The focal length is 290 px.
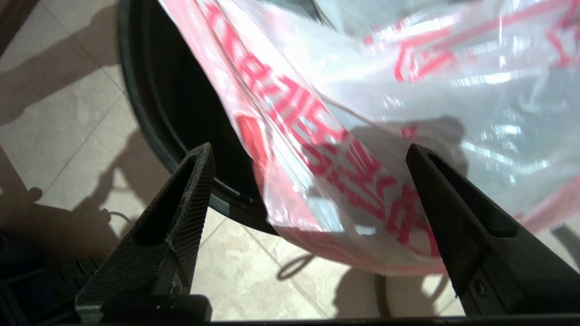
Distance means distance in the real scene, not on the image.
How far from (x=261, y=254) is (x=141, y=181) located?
25.3 cm

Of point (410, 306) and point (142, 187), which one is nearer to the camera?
point (410, 306)

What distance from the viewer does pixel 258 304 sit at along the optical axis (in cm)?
44.9

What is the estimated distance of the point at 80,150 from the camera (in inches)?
21.80

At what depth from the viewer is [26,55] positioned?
60.0 centimetres

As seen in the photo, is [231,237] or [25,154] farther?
[25,154]

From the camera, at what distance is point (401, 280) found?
0.40 meters

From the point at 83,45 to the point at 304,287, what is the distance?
615mm

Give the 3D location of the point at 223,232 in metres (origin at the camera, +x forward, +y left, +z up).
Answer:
(0.473, 0.109, -0.111)

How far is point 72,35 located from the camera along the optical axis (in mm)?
580

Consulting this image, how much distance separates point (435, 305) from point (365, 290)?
0.301 ft

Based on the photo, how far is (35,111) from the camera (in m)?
0.58

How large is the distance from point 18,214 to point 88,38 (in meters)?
0.37

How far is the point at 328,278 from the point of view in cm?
42.5

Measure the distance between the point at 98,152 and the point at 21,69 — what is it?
0.27 meters

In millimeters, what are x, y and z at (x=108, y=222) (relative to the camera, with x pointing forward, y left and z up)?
(527, 329, -107)

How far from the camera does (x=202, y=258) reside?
0.48 m

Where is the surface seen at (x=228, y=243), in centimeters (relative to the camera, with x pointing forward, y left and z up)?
(46.9, 9.9, -12.8)

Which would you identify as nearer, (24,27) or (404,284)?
(404,284)

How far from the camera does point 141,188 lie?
20.32 inches

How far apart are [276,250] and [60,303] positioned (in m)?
0.30
